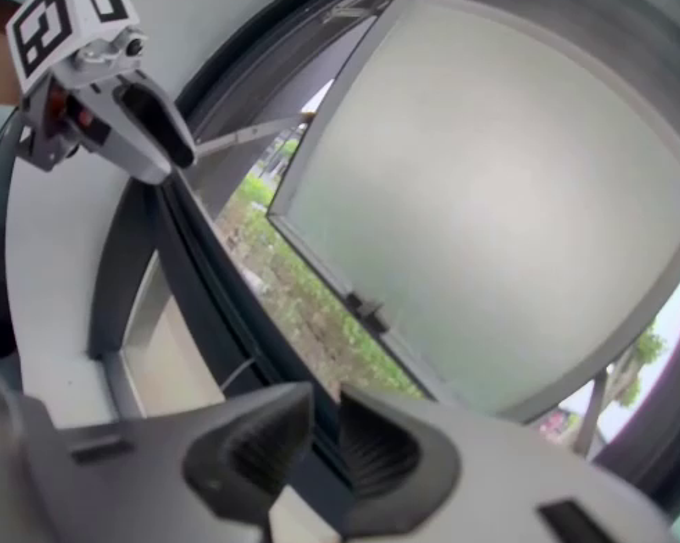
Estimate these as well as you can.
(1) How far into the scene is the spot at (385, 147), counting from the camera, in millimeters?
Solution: ~417 millimeters.
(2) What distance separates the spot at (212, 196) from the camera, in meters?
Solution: ~0.479 meters.
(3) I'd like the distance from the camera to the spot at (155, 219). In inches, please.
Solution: ~11.4 inches.
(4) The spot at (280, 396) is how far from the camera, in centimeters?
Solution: ~7.9 centimeters.
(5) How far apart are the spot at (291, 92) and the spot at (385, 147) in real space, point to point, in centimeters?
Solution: ~25.5 centimeters.
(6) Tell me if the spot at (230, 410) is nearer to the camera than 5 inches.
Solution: Yes.
